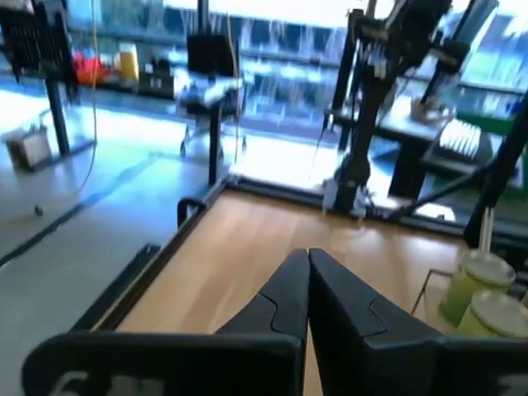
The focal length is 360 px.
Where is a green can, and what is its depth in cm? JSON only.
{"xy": [484, 273], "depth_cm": 47.0}
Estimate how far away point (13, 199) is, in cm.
243.5
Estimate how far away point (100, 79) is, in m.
2.379
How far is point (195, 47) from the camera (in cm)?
315.0
